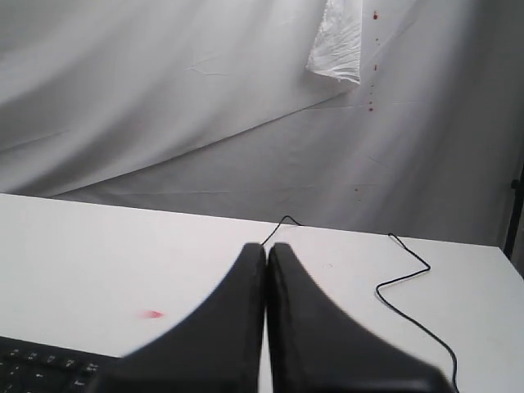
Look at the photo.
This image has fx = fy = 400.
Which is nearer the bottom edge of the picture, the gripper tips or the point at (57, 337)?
The point at (57, 337)
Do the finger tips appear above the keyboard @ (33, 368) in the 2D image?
Yes
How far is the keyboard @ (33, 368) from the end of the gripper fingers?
Approx. 12.6 inches
